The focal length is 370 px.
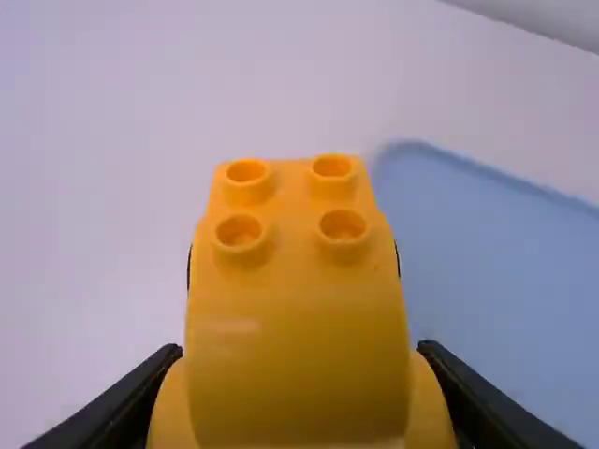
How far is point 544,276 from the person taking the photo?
259mm

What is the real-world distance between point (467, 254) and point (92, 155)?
283 millimetres

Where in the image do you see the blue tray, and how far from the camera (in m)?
[496, 253], 0.262 m

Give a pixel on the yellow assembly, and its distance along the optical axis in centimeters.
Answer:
(297, 281), 6.4 centimeters

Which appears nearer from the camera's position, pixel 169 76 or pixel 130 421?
pixel 130 421

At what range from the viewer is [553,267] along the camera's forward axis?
0.859 ft

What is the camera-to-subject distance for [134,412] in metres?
0.063

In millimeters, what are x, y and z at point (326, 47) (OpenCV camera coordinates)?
(22, -156, 313)

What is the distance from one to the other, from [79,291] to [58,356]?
0.136 ft

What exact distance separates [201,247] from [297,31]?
303 millimetres

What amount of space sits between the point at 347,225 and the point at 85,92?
0.981 ft

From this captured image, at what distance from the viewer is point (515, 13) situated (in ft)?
1.111

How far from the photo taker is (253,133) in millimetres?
284

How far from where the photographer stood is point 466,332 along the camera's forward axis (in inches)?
9.56

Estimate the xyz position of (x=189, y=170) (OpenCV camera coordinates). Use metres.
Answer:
(-0.082, -0.043, 0.271)

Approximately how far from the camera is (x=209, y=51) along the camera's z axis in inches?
11.98

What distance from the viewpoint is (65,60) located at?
0.963 ft

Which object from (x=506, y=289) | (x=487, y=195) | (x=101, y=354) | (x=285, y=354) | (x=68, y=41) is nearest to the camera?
(x=285, y=354)

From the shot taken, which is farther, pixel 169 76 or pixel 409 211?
pixel 169 76
